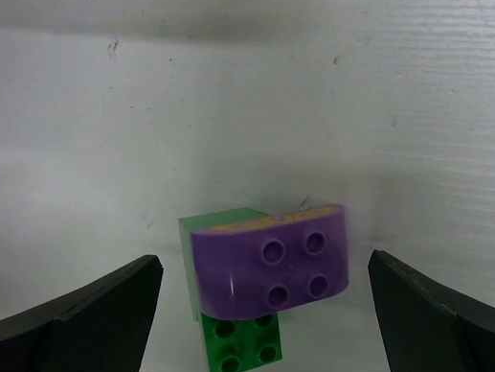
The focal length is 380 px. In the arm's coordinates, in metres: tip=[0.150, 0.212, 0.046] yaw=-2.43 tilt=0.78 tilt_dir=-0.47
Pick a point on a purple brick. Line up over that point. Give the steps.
Purple brick: pixel (272, 261)
Spot straight below the gripper: (264, 260)
Error right in the image ≈ 0.010 m
Error up in the image ≈ 0.005 m
Image right, in the arm's axes = (cos(yaw), sin(yaw)) = (cos(-2.43), sin(-2.43)) = (-0.757, -0.653)
Image up, in the arm's axes = (-sin(yaw), cos(yaw)) = (0.653, -0.757)
Move = error right × image right + error up × image up = 0.010 × (-0.757, -0.653) + 0.005 × (0.653, -0.757) = (-0.004, -0.010) m
Target = tip + move = (0.150, 0.212) + (-0.004, -0.010) = (0.146, 0.202) m
Length of the move = √((-0.004)² + (-0.010)²) = 0.011 m
Lined up before moving (within 0.02 m)? 0.011 < 0.02, so yes
